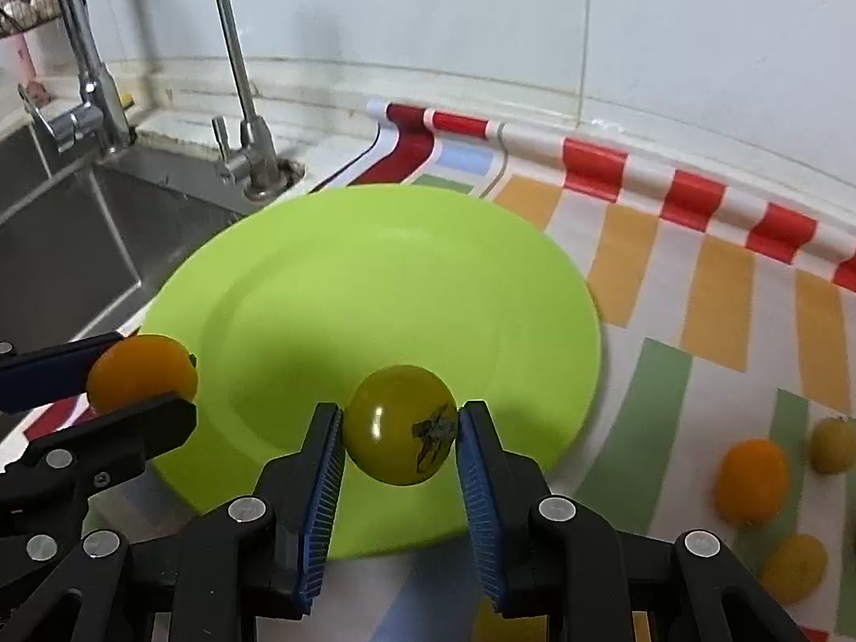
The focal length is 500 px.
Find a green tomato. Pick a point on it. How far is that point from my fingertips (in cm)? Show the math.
Where the fingertips would meet: at (404, 419), depth ≈ 12.9 cm
Green tomato: at (399, 420), depth ≈ 11.1 cm
Ahead = object depth − fingertip depth = 11.1 − 12.9 = -1.8 cm
Right of the fingertips ≈ -0.1 cm
Down from the fingertips ≈ -0.5 cm
Straight-line distance = √(ahead² + right² + down²) = √((-1.8)² + (-0.1)² + (-0.5)²) = 1.9 cm
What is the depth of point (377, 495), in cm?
16.8
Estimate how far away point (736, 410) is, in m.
0.186
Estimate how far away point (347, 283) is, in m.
0.264
